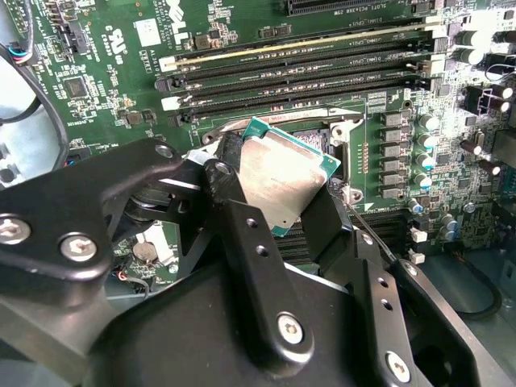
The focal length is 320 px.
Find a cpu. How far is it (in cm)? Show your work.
Location: (283, 173)
Edge pixels: (241, 147), (310, 200)
Size in the image = sqrt((310 - 241)**2 + (200 - 147)**2) = 87 px
Actual size ~ 3.9 cm
Distance from the camera = focal length * actual size / size in the image = 320 * 3.9 / 87 = 14.3 cm
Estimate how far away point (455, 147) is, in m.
0.209
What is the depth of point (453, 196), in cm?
22.6
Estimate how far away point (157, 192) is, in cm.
10.8
